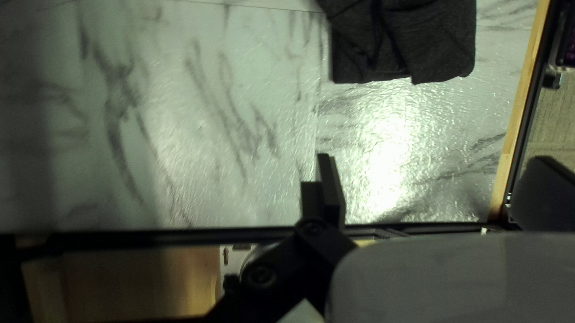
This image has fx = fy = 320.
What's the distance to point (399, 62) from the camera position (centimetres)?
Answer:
~40.8 cm
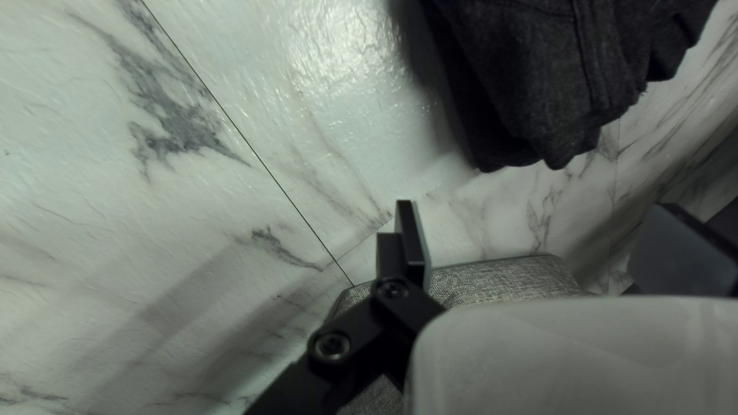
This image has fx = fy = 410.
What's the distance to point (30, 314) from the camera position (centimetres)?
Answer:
~22.3 cm
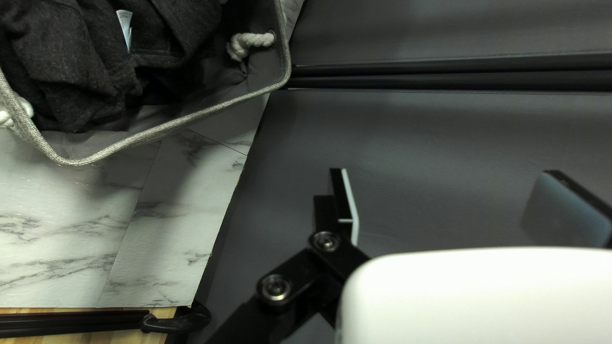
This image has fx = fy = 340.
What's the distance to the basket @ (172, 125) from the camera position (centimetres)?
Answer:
~35.7 cm
